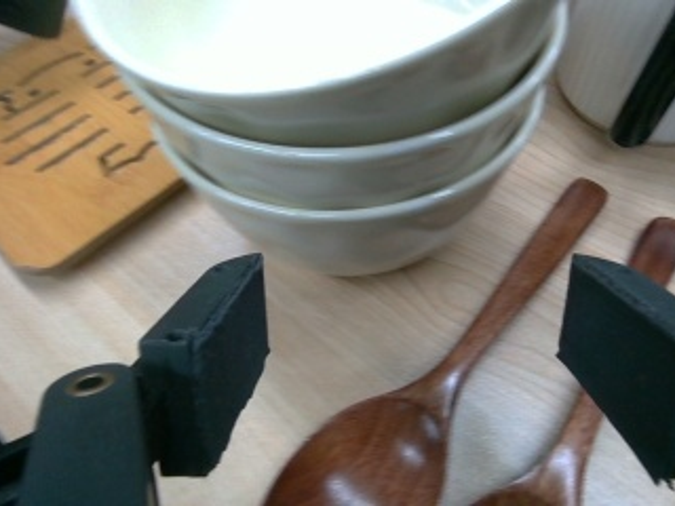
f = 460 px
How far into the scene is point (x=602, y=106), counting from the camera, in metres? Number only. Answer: 0.19
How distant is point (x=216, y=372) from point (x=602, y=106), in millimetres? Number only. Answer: 200
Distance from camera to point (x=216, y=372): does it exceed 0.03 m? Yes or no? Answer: Yes.
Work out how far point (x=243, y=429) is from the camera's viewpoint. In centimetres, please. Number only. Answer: 15
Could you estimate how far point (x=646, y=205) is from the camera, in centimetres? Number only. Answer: 18
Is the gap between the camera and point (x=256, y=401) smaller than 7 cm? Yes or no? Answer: No.
